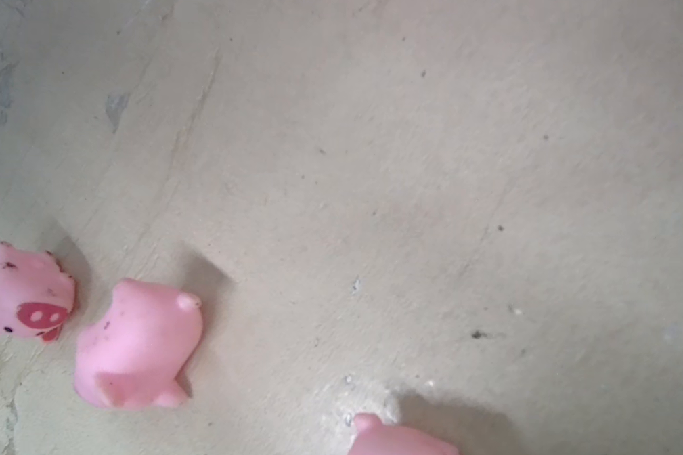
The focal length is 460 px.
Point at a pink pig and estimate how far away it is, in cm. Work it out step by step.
Location: (22, 284)
Edge pixels: (21, 336), (29, 251)
Size in the image = √((29 − 21)² + (336 − 251)²) = 85 px
Real size ≈ 3.4 cm
Depth = focal length × real size / size in the image = 460 × 3.4 / 85 = 18.4 cm
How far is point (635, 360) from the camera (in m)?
0.10
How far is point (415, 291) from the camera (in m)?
0.13
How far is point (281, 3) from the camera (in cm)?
16.1
